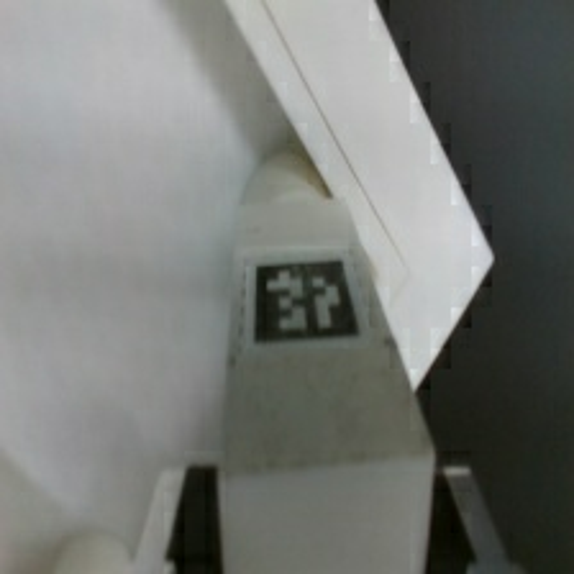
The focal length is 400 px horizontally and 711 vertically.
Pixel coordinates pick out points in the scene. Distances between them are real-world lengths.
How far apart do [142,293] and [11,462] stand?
0.210 ft

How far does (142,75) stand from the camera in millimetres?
127

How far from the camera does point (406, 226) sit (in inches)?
4.86

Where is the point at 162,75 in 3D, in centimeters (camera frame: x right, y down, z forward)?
(-4.0, -3.7, 12.7)

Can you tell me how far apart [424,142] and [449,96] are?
0.111 ft

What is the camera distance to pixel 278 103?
0.439ft

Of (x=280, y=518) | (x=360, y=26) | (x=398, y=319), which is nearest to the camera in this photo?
(x=280, y=518)

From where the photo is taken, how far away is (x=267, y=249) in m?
0.095

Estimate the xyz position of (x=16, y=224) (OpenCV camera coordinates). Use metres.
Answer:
(-0.089, -0.011, 0.132)

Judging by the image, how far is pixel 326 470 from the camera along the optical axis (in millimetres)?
61

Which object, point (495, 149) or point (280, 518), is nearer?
point (280, 518)

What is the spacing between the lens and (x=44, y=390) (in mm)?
147

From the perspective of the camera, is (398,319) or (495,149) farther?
(495,149)

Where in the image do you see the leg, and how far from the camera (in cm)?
[413,206], 12.2 cm

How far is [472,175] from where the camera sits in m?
0.152

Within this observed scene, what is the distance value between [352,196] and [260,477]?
69 mm

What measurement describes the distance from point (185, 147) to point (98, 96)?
0.027 meters

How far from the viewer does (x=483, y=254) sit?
13.0cm
